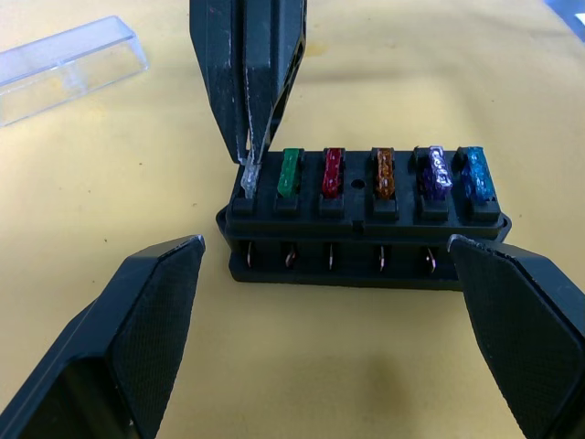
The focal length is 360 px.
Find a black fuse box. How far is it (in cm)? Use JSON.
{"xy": [352, 240], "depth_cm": 12.1}
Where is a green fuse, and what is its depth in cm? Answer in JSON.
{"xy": [289, 178], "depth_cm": 12.4}
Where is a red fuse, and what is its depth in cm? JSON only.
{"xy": [332, 177], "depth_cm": 12.4}
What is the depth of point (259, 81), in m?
0.102
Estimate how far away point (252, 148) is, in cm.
11.6
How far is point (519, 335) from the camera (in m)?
0.069
